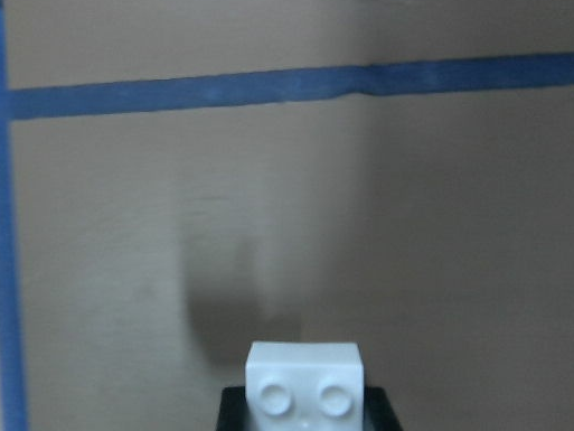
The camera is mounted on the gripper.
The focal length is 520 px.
measured depth of the spot at <261, 162>: 17.5 cm
lens-to-spot at <521, 36> distance: 17.2 cm
the spot at <191, 306> z-depth: 18.1 cm
the spot at <491, 358> depth estimate: 18.0 cm
the spot at <356, 95> depth value: 17.3 cm
measured depth of the spot at <151, 385>: 18.4 cm
the spot at <151, 385> ↔ the spot at <356, 95> distance: 12.4 cm
